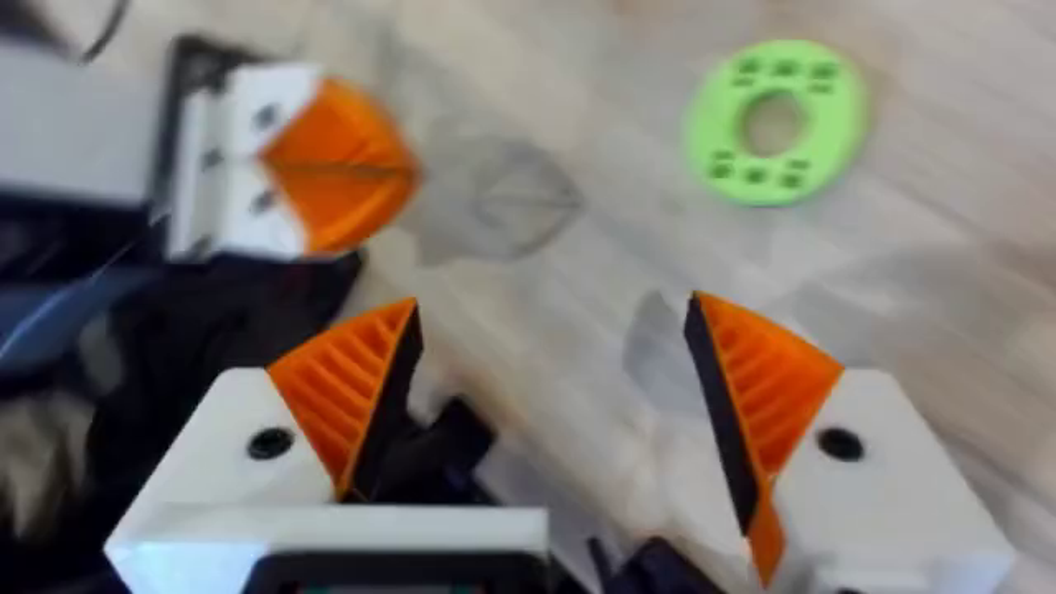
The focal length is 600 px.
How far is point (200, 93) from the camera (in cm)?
27.3
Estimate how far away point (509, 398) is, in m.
0.435
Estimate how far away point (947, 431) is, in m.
0.316
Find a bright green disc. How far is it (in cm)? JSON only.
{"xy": [773, 121], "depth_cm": 34.0}
